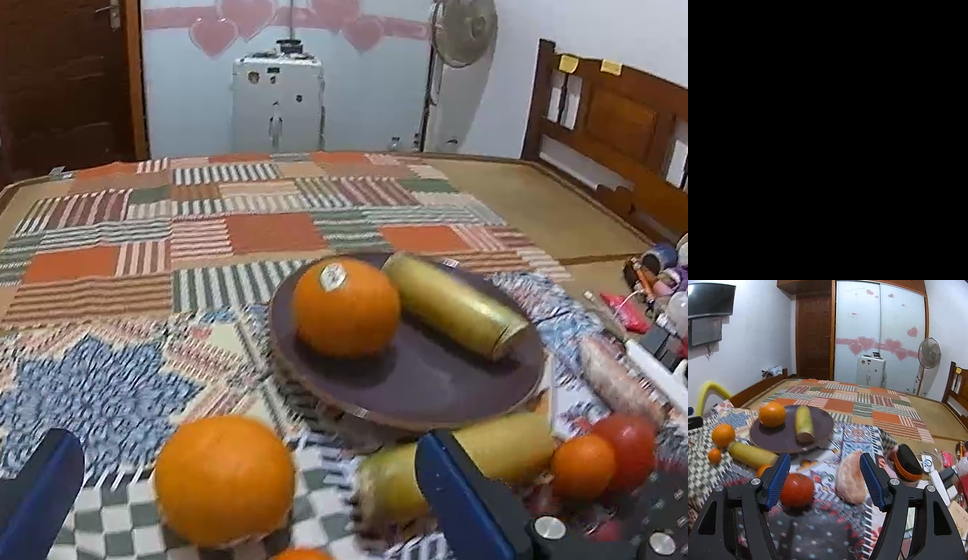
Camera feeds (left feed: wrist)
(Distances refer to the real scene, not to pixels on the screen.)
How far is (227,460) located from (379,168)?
1.211 metres

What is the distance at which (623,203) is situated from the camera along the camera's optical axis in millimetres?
1299

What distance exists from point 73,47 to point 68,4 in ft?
0.897

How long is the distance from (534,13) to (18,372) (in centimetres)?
201.8

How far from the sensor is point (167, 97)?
1843 mm

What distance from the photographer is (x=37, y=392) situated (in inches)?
9.15

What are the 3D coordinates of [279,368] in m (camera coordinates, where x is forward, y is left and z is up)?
(0.286, 0.042, -0.058)

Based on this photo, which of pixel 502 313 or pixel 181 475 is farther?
pixel 502 313

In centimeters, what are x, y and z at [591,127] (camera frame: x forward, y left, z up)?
(137.6, -91.6, 54.3)

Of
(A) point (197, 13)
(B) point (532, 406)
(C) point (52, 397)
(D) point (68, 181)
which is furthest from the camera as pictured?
(A) point (197, 13)

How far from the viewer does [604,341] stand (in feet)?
1.155

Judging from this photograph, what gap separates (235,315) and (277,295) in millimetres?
43

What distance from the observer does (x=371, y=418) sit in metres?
0.227

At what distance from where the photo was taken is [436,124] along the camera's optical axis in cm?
214.1

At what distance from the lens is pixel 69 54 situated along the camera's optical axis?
6.412 ft

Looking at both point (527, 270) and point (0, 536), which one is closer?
point (0, 536)

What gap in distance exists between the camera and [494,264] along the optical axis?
2.865 feet

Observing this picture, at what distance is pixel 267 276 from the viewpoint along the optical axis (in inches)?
28.67

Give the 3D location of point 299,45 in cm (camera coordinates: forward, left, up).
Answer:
(171.6, 14.4, 99.5)

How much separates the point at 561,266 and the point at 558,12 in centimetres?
118.2

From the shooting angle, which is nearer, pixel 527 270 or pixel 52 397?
pixel 52 397

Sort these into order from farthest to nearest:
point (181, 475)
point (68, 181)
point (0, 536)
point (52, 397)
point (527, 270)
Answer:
1. point (68, 181)
2. point (527, 270)
3. point (52, 397)
4. point (181, 475)
5. point (0, 536)

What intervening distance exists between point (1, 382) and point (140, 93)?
6.204ft
